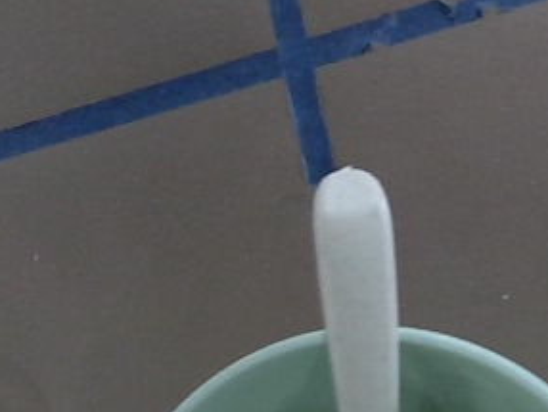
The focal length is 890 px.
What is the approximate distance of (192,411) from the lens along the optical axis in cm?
21.8

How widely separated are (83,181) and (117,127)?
0.021m

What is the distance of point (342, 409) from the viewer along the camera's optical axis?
0.244m

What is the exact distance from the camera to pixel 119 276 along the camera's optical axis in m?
0.292

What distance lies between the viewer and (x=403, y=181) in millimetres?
269

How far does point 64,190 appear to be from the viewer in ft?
0.991

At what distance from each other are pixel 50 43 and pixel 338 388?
0.511ft

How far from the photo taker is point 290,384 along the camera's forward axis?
0.761ft

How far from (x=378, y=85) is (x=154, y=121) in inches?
2.92

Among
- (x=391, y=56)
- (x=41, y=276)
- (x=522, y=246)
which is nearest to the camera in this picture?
(x=522, y=246)

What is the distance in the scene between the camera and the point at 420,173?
0.880ft

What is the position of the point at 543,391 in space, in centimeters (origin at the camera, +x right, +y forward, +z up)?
(6.7, 21.3, -4.6)

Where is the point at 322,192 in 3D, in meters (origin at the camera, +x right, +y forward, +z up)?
(0.015, 0.273, 0.004)

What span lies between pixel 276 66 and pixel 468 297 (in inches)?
3.74

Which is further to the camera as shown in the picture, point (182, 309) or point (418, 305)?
point (182, 309)

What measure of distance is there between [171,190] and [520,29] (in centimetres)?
12.0

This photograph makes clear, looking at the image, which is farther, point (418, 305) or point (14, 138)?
point (14, 138)

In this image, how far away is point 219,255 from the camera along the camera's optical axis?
28.3cm

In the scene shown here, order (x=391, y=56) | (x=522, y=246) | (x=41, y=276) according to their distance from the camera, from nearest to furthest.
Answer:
(x=522, y=246)
(x=391, y=56)
(x=41, y=276)

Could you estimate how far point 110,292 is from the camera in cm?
29.2

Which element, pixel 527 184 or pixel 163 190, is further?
pixel 163 190

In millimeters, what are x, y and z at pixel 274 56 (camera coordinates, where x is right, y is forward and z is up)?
(1, 287, 47)
